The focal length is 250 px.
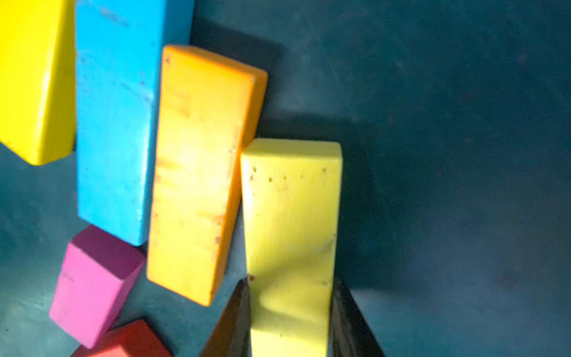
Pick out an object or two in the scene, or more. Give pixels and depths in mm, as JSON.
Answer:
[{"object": "yellow bar", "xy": [290, 214], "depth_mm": 75}, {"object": "magenta bar", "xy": [94, 284], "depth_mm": 115}, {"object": "teal bar", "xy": [116, 98], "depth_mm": 79}, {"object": "orange bar", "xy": [198, 176], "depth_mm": 80}]

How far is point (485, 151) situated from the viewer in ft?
0.24

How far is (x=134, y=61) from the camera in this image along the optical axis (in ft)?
0.24

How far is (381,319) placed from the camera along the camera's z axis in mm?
103

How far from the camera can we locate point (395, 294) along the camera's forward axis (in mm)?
97

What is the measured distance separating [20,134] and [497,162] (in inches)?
6.26

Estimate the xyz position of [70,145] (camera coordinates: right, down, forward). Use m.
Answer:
(-0.087, -0.013, 0.100)

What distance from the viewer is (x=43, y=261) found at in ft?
0.47

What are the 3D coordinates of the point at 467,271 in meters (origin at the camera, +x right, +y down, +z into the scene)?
(0.061, 0.029, 0.087)

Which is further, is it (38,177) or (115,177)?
(38,177)

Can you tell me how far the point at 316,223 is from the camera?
75 mm

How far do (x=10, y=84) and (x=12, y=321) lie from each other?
180 millimetres

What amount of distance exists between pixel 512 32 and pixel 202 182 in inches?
3.65

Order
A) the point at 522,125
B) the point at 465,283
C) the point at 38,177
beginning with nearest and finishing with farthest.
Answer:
1. the point at 522,125
2. the point at 465,283
3. the point at 38,177

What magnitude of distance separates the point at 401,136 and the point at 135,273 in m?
0.13

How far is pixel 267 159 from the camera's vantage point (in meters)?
0.07

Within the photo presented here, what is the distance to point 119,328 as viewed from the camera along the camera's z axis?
0.458 feet

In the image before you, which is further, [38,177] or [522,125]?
[38,177]
